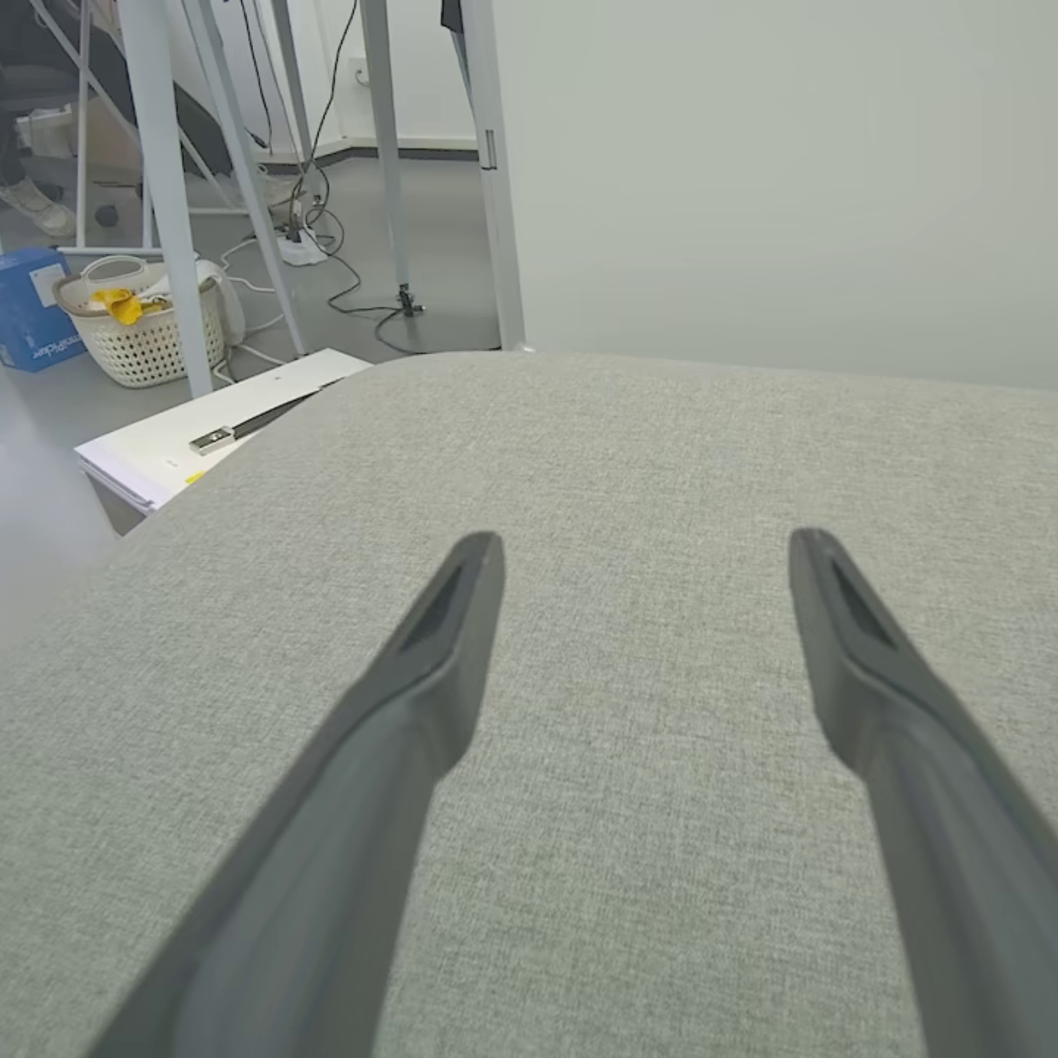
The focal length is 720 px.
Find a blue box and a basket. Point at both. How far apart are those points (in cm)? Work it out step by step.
Blue box: pixel (34, 335), depth ≈ 119.9 cm
Basket: pixel (131, 350), depth ≈ 110.7 cm
Gap across the image ≈ 24.4 cm
Depth gap = 119.9 - 110.7 = 9.2 cm
Total distance = √(gap across the image² + depth gap²) = √(24.4² + 9.2²) = 26.1 cm
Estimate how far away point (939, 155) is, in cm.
52.0
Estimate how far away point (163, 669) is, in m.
0.240
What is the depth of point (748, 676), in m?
0.224
